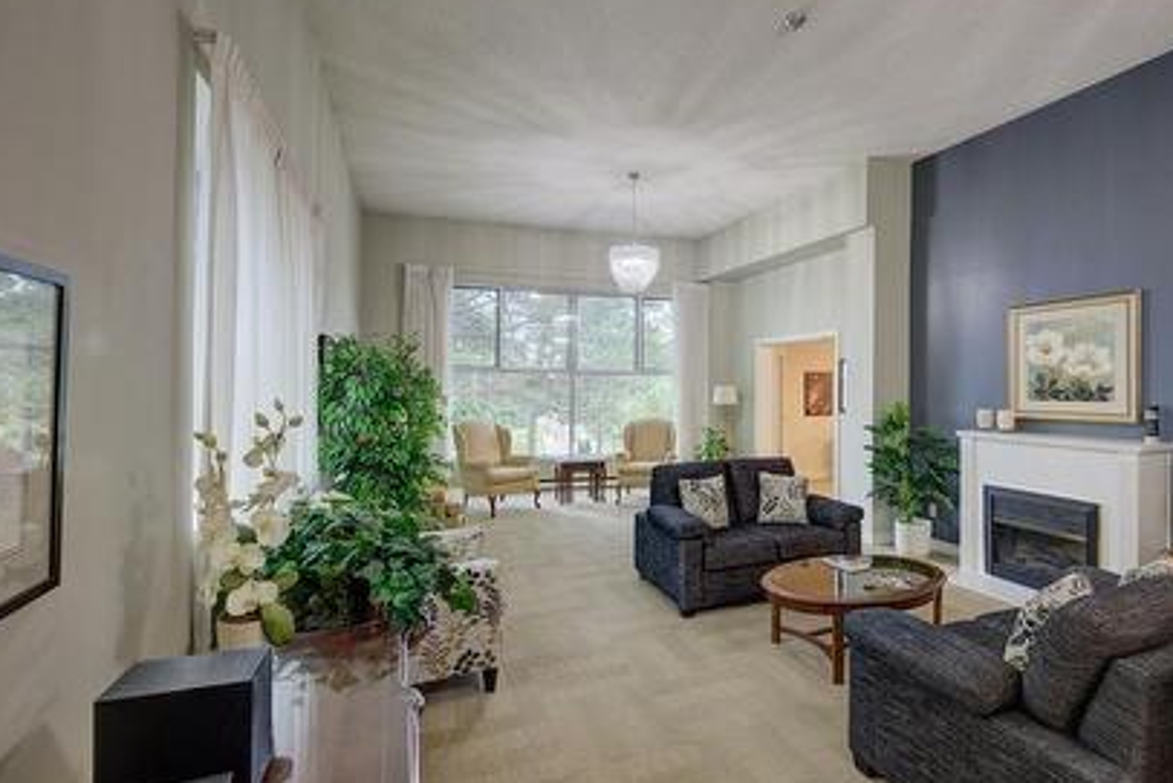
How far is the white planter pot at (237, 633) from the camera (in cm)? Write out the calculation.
Endpoints: (215, 635), (263, 633)
True span ≈ 12.2 cm
Span in the image = √((263 − 215)² + (635 − 633)²) = 48 px
Focal length ≈ 630 px
Distance from the camera = focal length × true span ÷ span in the image = 630 × 12.2 ÷ 48 = 160.1 cm
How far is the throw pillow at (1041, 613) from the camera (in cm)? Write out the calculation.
Endpoints: (1083, 572), (1003, 659)
True span ≈ 38.6 cm
Span in the image = √((1083 − 1003)² + (659 − 572)²) = 118 px
Distance from the camera = focal length × true span ÷ span in the image = 630 × 38.6 ÷ 118 = 206.1 cm
